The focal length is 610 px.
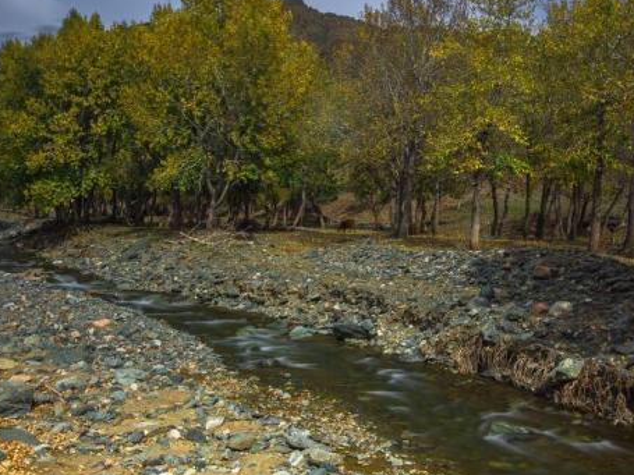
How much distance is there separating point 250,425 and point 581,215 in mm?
57630

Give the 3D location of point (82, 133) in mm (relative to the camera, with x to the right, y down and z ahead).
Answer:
(-21303, -9532, 55916)

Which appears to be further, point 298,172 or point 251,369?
point 298,172

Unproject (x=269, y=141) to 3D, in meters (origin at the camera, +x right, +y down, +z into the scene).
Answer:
(-3.75, -7.63, 48.50)

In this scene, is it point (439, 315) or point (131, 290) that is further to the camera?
point (131, 290)

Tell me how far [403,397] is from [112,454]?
8329 mm

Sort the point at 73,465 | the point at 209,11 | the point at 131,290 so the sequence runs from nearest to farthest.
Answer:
the point at 73,465 → the point at 131,290 → the point at 209,11

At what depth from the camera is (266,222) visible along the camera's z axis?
71.4 metres

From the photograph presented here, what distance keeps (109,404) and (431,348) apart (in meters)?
11.5

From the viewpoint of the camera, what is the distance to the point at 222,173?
168ft

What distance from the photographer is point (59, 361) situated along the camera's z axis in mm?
16694

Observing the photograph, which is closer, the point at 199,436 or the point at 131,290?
the point at 199,436

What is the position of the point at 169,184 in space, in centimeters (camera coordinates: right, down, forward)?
(-1253, -451, 5217)

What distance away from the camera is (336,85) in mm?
55748

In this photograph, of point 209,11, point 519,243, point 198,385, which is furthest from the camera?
point 209,11

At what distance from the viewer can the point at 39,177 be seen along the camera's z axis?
59441 millimetres

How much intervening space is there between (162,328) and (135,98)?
34552 millimetres

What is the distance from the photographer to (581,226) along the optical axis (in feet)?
225

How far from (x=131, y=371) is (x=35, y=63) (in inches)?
2104

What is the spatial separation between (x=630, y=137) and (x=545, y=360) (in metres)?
21.6

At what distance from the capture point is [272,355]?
20.9 metres

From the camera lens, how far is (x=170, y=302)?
3095 centimetres

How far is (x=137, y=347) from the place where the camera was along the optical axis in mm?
19465
